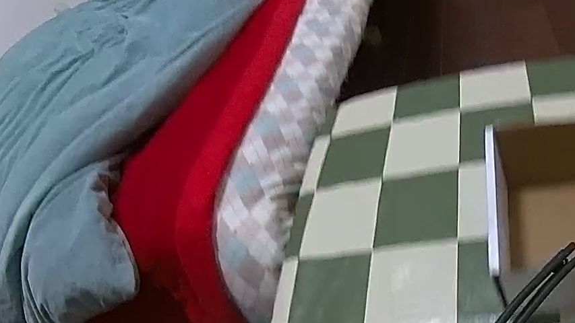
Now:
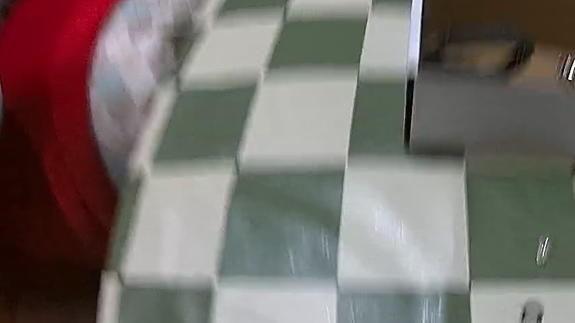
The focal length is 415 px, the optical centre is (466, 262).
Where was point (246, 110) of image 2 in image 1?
[364, 279]
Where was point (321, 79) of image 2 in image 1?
[425, 241]
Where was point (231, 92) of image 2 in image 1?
[346, 259]
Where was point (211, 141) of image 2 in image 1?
[336, 313]
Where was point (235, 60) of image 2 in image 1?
[344, 231]
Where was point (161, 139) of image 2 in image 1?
[289, 310]
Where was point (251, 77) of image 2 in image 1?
[361, 247]
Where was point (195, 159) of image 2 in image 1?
out of view
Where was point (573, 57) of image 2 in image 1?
out of view
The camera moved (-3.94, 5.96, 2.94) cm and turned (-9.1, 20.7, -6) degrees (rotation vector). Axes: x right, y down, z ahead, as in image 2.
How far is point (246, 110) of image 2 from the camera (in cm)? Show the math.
Match in image 1: (364, 279)
Lens distortion: too large to triangulate
Estimated depth ≈ 24.7 cm
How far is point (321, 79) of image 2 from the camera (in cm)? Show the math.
Match in image 1: (425, 241)
Lens distortion: too large to triangulate
Estimated depth ≈ 26.5 cm
